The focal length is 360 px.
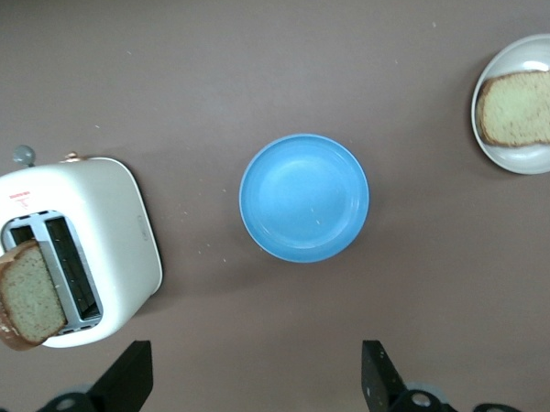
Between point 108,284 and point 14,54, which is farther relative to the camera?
point 14,54

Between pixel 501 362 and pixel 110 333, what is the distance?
2.122ft

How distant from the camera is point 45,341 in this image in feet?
1.29

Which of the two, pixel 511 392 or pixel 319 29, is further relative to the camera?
pixel 511 392

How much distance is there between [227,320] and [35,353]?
1.121 feet

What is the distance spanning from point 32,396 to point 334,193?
0.64 metres

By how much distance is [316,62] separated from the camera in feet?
1.75

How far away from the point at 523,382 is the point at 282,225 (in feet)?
1.73

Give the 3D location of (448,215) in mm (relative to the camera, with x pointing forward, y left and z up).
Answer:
(574, -284, -16)

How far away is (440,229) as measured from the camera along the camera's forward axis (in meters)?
0.58

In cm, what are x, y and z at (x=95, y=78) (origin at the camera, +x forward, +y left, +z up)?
(53.6, 26.8, 19.1)

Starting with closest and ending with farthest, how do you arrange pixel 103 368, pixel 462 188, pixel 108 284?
pixel 108 284 → pixel 462 188 → pixel 103 368

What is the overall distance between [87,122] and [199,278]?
11.81 inches

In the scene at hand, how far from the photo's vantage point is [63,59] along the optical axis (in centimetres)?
53.2

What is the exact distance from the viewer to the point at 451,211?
57.3 cm

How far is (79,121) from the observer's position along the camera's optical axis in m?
0.55

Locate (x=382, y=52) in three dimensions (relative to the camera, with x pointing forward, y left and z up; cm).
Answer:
(53.3, -16.2, 23.0)

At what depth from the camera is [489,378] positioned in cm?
62.2

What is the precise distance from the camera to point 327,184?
0.56m

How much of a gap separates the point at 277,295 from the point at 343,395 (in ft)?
0.75

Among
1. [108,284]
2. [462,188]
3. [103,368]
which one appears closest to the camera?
[108,284]

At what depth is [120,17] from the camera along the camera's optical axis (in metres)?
0.52

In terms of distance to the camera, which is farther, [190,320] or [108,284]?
[190,320]
